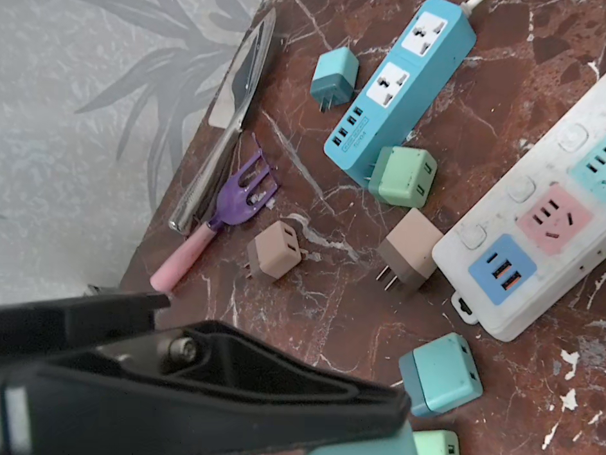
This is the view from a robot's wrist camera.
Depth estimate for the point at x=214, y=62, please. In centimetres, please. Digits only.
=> 76.4
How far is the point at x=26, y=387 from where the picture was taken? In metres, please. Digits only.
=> 0.096
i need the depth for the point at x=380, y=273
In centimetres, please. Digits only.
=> 34.5
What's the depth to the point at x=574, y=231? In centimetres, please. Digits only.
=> 23.5
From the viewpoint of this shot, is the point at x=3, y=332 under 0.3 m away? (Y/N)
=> Y
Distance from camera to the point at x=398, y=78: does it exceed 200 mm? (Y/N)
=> Y
